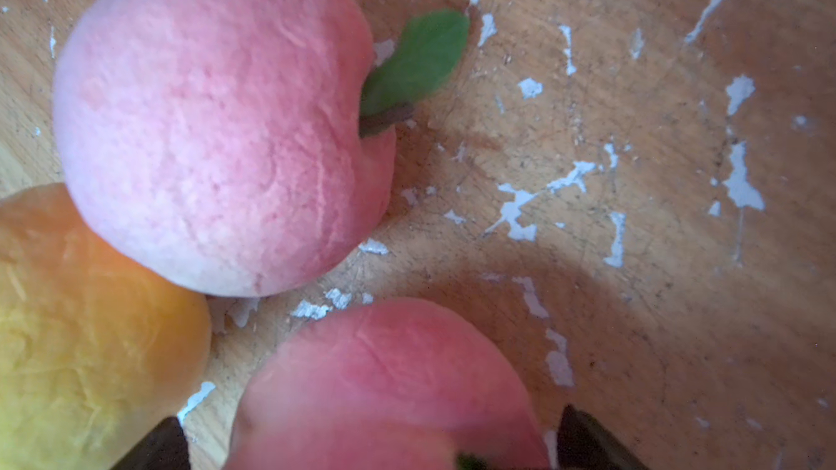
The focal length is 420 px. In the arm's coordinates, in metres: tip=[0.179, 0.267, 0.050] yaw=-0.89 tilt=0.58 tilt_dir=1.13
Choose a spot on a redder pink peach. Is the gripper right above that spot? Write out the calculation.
Redder pink peach: at (385, 436)
Spot straight below the gripper: (376, 437)
Offset right in the image ≈ 0.008 m
Offset up in the image ≈ 0.013 m
Image right, in the arm's axes = (cos(yaw), sin(yaw)) = (cos(-0.89), sin(-0.89)) = (0.629, -0.777)
Image up, in the arm's axes = (-sin(yaw), cos(yaw)) = (0.777, 0.629)
Move = offset right × image right + offset up × image up = 0.008 × (0.629, -0.777) + 0.013 × (0.777, 0.629) = (0.015, 0.002) m
New position = tip + move = (0.179, 0.267) + (0.015, 0.002) = (0.194, 0.269) m
Length of the move = √(0.015² + 0.002²) = 0.015 m
Lined up (within 0.02 m)? 0.015 < 0.02, so yes
